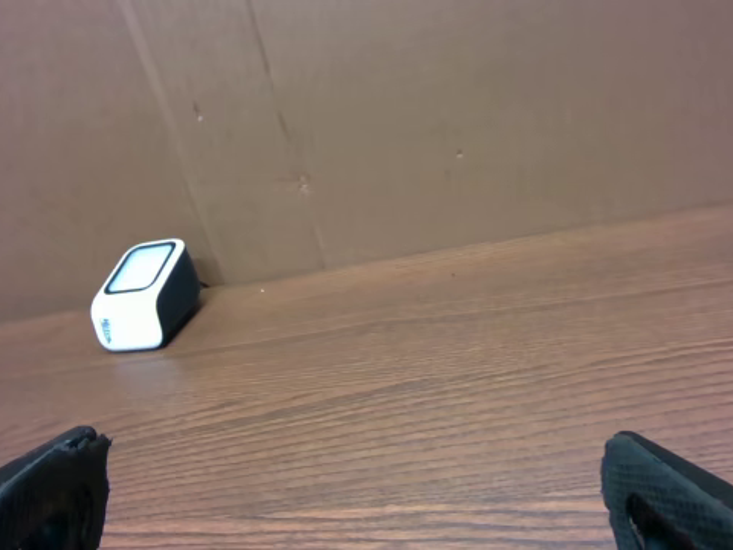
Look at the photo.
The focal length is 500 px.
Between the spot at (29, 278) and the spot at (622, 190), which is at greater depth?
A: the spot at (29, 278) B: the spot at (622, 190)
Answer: A
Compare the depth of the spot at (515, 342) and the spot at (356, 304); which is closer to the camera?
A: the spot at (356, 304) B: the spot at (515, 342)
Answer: B
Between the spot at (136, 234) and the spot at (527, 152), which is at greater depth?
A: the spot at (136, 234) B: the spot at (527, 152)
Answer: A
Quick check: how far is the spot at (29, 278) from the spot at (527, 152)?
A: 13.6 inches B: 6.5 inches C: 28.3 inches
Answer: C
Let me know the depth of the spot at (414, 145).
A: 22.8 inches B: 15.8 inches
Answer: A
